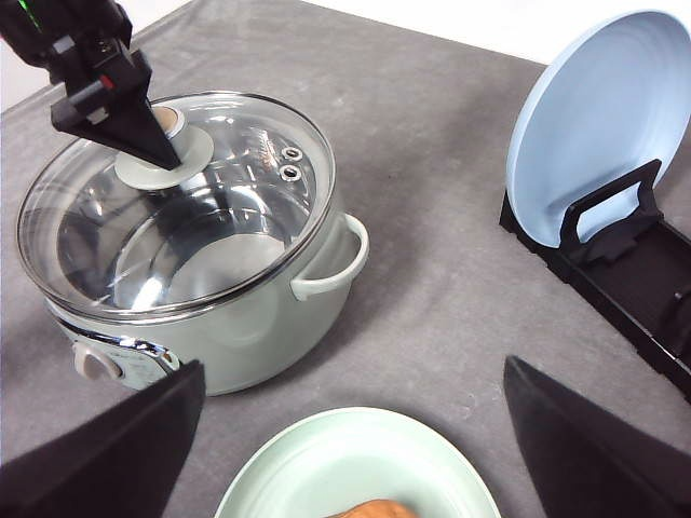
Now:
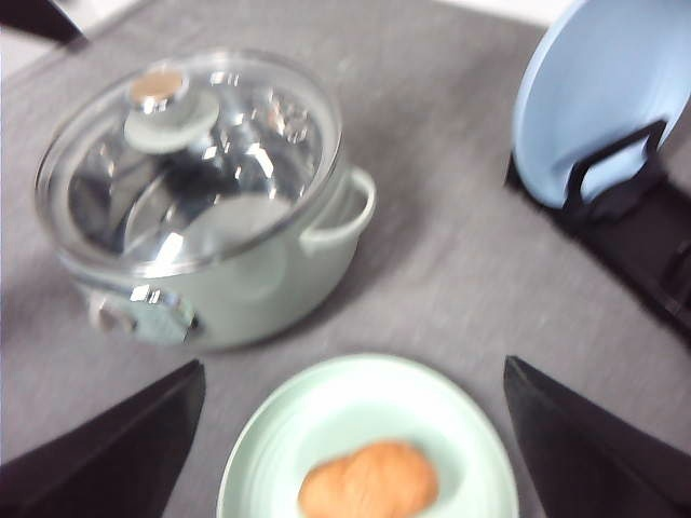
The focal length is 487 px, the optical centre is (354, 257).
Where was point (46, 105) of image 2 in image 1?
[41, 138]
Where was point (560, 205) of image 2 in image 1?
[556, 245]
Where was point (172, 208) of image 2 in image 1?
[163, 249]
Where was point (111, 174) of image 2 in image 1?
[100, 215]
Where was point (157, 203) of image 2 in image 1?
[148, 243]
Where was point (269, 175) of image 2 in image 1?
[263, 214]
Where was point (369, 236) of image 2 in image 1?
[363, 276]
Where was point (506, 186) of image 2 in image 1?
[501, 226]
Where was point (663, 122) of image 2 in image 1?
[657, 161]
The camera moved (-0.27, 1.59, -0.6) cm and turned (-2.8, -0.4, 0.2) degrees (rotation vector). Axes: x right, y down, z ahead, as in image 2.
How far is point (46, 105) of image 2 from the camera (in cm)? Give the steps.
Match in image 1: (41, 138)
Lens distortion: small
With the camera's turn undone = (41, 138) rotated by (2.8, 0.4, -0.2) degrees = (41, 114)
Disparity in y = 114 - 105 = 9 px, too small to triangulate
Depth ~ 68.1 cm
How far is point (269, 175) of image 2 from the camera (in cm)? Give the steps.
Match in image 1: (263, 214)
Lens distortion: small
With the camera's turn undone = (263, 214) rotated by (2.8, 0.4, -0.2) degrees = (266, 190)
Disparity in y = 190 - 175 = 15 px
Pixels from centre = 190 - 257 = -67 px
Depth = (focal length * move down - pixels from centre * move ahead) / disparity = (487 * 1.59 - (-67) * (-0.6)) / 15 = (774.33 - 40.2) / 15 = 734.13 / 15 = 48.9 cm
